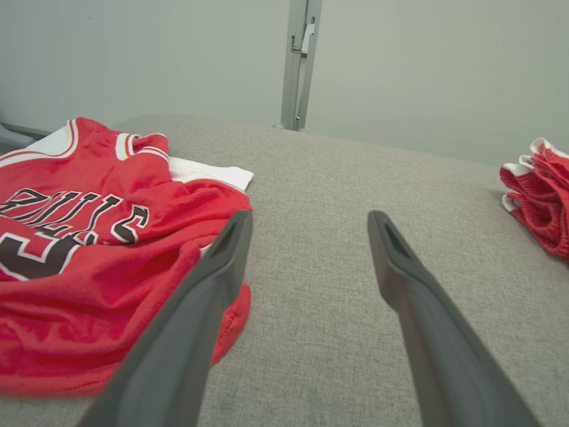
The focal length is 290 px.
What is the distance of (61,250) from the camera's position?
179 millimetres

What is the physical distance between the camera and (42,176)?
285 mm

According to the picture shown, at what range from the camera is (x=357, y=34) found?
576mm

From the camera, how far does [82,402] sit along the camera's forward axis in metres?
0.15

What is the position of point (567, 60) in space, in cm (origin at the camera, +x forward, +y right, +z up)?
(51.0, 56.5, 30.5)

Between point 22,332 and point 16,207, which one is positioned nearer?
point 22,332

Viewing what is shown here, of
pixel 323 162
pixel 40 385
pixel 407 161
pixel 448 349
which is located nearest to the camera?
pixel 448 349

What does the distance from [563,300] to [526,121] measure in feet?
1.89

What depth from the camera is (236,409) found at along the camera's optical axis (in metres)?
0.16

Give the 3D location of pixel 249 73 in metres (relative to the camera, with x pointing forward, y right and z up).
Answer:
(0.661, -0.079, 0.325)

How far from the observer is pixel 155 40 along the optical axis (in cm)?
65.5

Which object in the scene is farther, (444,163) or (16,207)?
(444,163)

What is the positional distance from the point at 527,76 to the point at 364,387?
709mm

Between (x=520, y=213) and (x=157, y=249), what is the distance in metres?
0.34

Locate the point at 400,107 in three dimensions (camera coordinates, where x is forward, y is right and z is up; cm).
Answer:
(64.2, 26.8, 24.5)

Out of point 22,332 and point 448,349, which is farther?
point 22,332

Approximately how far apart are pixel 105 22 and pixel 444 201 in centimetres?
80.3

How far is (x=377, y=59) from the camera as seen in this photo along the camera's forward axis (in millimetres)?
595

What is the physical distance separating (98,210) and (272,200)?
0.14m

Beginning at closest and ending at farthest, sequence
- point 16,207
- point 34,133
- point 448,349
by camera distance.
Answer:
point 448,349
point 16,207
point 34,133

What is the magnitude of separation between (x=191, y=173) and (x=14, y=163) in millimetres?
173

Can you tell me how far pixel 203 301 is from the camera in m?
0.07

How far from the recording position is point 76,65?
726 millimetres
